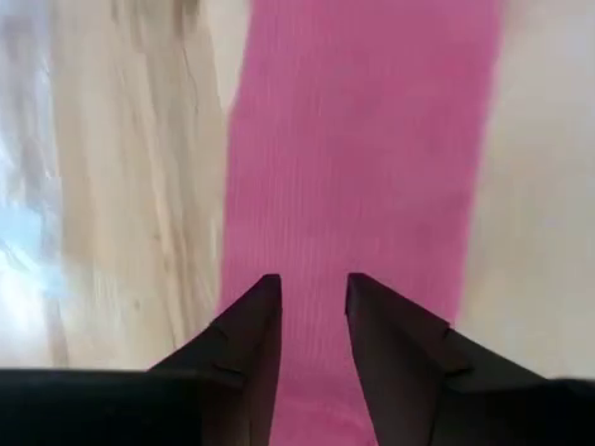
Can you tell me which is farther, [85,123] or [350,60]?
[85,123]

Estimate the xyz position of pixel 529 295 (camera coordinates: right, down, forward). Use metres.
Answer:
(0.081, 0.025, 0.148)

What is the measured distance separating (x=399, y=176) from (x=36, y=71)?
0.220 meters

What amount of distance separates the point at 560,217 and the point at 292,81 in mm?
108

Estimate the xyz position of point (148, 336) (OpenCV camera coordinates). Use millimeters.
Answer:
(-82, 63, 219)

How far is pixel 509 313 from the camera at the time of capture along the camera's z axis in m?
0.151

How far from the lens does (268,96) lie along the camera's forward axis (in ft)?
0.564

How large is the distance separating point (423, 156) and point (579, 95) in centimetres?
5.0

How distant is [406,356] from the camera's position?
69mm

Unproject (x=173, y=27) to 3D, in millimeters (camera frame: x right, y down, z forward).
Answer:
(-60, -95, 193)

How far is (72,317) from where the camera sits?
0.790 ft

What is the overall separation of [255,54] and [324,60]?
32mm

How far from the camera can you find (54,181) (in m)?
0.232

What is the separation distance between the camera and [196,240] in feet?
0.656

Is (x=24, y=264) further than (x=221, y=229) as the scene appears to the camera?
Yes

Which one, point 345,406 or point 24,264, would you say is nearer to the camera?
point 345,406

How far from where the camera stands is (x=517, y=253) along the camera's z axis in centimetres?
14.8

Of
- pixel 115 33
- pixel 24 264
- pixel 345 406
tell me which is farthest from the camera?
pixel 24 264

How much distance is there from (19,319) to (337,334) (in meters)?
0.227

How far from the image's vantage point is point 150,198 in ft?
0.683

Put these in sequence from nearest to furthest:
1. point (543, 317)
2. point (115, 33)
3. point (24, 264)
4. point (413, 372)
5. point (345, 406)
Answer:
point (413, 372) < point (543, 317) < point (345, 406) < point (115, 33) < point (24, 264)

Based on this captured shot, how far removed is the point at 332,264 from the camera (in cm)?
16.7
